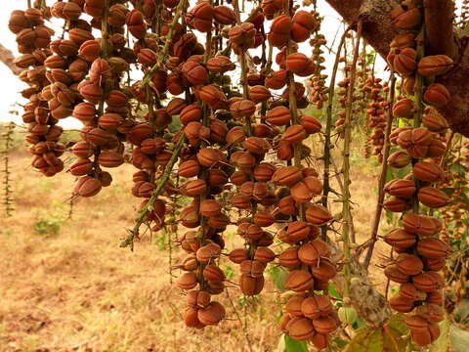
In terms of distance to the camera, between the hanging fruit bunch @ column 35, row 94 and the brown seed pod @ column 421, row 224 the larger belongs to the hanging fruit bunch.
The z-distance from the camera to the green stem @ column 346, row 167 is 51.2 centimetres.
The 3D distance between the brown seed pod @ column 421, row 224 and the hanging fruit bunch @ column 35, row 94 comes to 33.8 centimetres.
The depth of the point at column 191, row 217 is 50.2 centimetres.
The point at column 69, row 99 sits 50.4 centimetres from the camera.
The photo places the point at column 22, row 20 at a depth of 58.7 centimetres.
The point at column 313, row 284 has a depth from the camera of 45.7 centimetres.
The distance of the green stem @ column 346, row 167 from the point at column 22, row 20 is about 31.2 centimetres.
